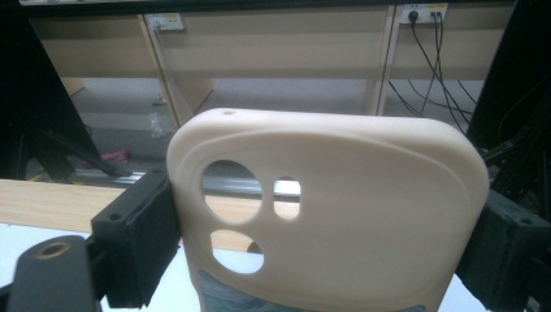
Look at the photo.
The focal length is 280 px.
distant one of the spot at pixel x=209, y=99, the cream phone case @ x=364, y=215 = The spot at pixel x=209, y=99
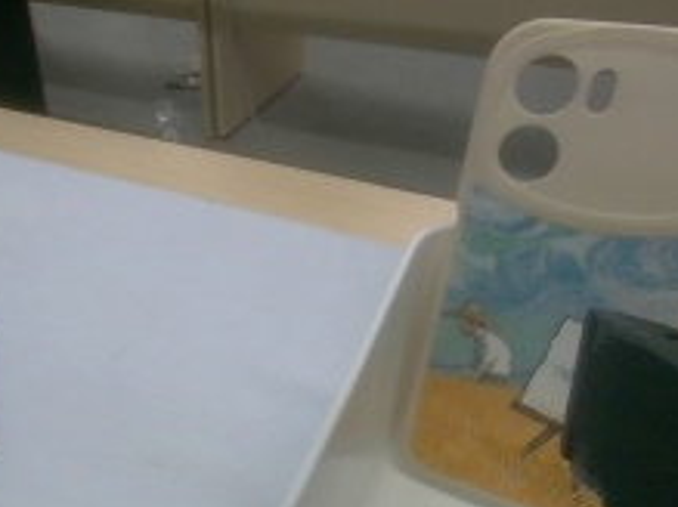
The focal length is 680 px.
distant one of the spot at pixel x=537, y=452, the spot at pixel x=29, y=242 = The spot at pixel x=29, y=242
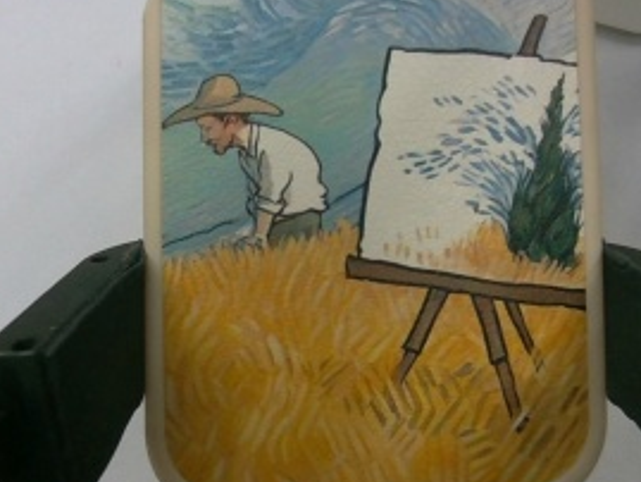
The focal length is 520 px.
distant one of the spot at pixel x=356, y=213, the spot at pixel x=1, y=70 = The spot at pixel x=1, y=70
